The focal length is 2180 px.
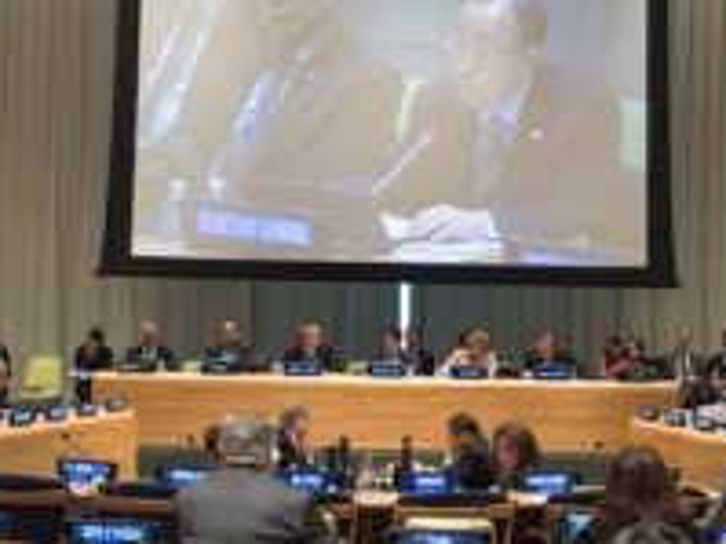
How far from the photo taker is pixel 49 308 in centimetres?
2506

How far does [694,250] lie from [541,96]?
3648 millimetres

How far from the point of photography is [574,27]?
73.0 feet

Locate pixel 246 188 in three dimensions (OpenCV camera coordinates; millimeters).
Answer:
(-1190, -857, 22378)

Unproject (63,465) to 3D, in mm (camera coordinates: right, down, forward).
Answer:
(-1606, 1039, 11758)

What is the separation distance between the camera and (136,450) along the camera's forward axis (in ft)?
63.7

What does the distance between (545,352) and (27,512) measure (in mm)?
11183

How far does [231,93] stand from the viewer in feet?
73.7

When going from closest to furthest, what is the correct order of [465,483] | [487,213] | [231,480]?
[231,480], [465,483], [487,213]

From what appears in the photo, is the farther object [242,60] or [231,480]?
[242,60]

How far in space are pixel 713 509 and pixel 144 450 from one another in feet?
33.0

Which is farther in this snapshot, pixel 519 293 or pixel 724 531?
pixel 519 293

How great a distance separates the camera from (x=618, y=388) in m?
19.5

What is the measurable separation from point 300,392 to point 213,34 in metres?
4.57

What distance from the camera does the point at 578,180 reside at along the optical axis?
22.2 metres

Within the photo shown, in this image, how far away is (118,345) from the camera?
25266 mm

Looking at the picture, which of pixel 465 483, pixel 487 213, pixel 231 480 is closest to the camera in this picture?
pixel 231 480

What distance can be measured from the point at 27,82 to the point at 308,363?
6.19 metres

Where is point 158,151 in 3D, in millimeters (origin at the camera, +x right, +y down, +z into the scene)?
(-2088, -1231, 22443)

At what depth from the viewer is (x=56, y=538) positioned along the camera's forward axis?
1047cm

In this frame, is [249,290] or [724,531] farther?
[249,290]

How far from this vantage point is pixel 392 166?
73.2ft

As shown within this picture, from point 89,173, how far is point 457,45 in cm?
501
